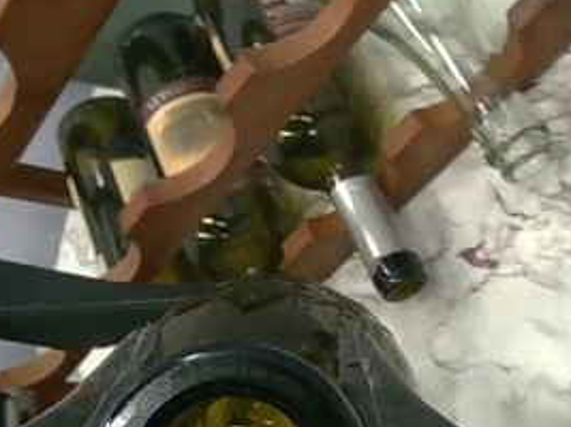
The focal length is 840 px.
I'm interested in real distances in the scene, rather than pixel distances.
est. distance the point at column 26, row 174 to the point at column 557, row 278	44.1 cm
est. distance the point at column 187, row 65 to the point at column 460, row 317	26.5 cm
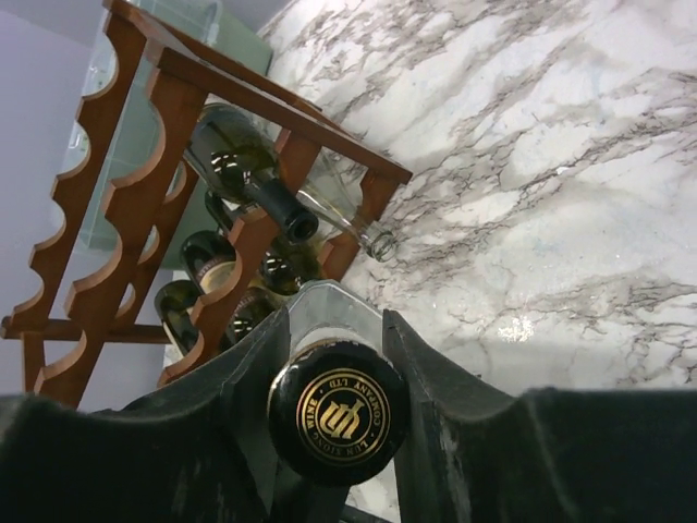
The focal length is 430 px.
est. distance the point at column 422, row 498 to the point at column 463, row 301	33.5 cm
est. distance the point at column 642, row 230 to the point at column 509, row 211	10.2 cm
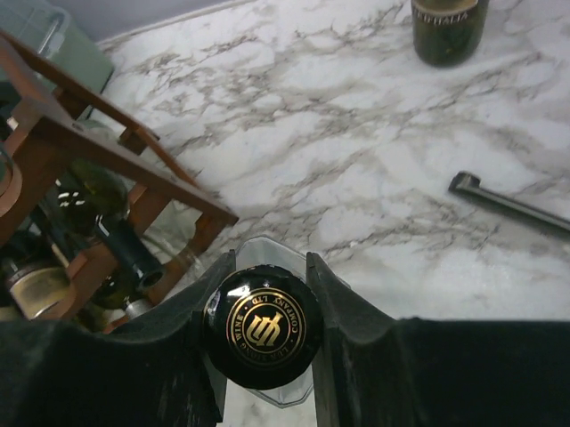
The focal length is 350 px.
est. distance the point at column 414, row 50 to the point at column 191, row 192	32.3 cm
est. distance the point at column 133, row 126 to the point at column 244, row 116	16.1 cm
